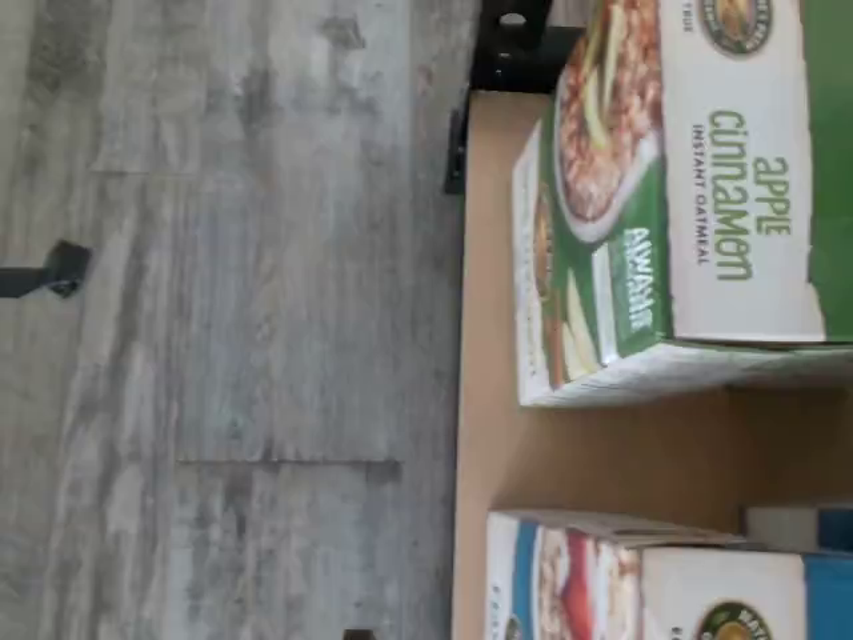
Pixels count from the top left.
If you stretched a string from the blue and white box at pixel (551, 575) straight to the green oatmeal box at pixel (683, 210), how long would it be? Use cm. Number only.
12.9
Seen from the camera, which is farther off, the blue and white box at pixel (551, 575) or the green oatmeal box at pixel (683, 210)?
blue and white box
